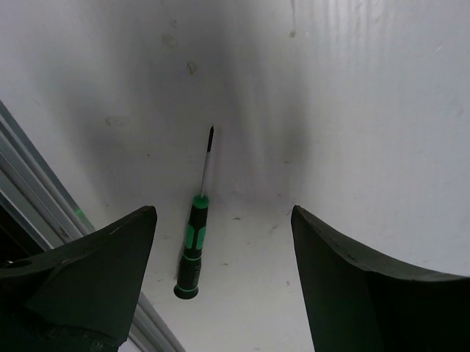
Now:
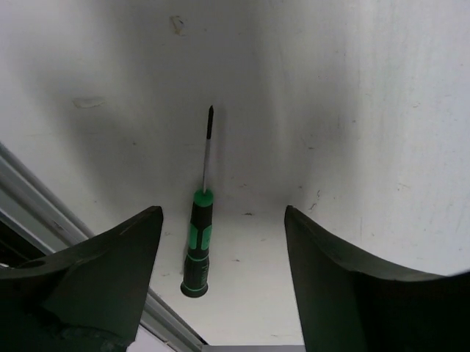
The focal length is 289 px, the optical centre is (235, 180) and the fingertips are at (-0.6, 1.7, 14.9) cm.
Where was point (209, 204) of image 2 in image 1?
[205, 207]
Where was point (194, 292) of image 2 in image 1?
[187, 292]
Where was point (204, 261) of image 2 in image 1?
[197, 261]
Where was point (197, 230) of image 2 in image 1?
[193, 230]
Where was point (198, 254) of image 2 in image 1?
[193, 254]
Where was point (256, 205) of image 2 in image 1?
[244, 210]
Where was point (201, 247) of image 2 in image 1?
[196, 246]
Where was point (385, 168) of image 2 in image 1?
[344, 179]
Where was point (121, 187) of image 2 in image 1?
[131, 192]
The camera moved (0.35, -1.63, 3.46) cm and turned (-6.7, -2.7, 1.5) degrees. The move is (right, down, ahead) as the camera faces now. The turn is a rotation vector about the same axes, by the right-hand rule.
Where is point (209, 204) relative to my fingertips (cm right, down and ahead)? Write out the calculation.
Match in image 1: (205, 207)
Lens distortion: small
Without the rotation = (205, 207) rotated by (6.7, 2.7, -1.5) degrees = (219, 174)
Disparity in y = 174 - 204 = -30 px
Pixels from centre = 174 - 180 = -6 px
Depth = (focal length × move down - pixels from centre × move ahead) / disparity = (289 × (-1.63) - (-6) × 3.46) / (-30) = (-471.07 - (-20.76)) / (-30) = -450.31 / (-30) = 15.0 cm
Right of the camera = (x - centre x) × depth / focal length = (209 - 235) × 15.0 / 289 = -1.3 cm
Down from the camera = (y - centre y) × depth / focal length = (204 - 180) × 15.0 / 289 = 1.2 cm
Offset = (right, down, depth) - fingertips = (-1.3, 1.2, 15.0) - (-0.6, 1.7, 14.9) = (-0.7, -0.5, 0.1) cm
Is that point where the fingertips would close? yes
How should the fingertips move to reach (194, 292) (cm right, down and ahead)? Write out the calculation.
Match in image 1: (187, 292)
Lens distortion: small
Without the rotation = (187, 292) rotated by (6.7, 2.7, -1.5) degrees = (205, 255)
Disparity in y = 255 - 292 = -37 px
Pixels from centre = 255 - 180 = 75 px
Depth = (focal length × move down - pixels from centre × move ahead) / disparity = (289 × (-1.63) - 75 × 3.46) / (-37) = (-471.07 - 259.5) / (-37) = -730.57 / (-37) = 19.7 cm
Right of the camera = (x - centre x) × depth / focal length = (194 - 235) × 19.7 / 289 = -2.8 cm
Down from the camera = (y - centre y) × depth / focal length = (292 - 180) × 19.7 / 289 = 7.6 cm
Offset = (right, down, depth) - fingertips = (-2.8, 7.6, 19.7) - (-0.6, 1.7, 14.9) = (-2.2, 5.9, 4.8) cm
Is that point where the fingertips would close? no
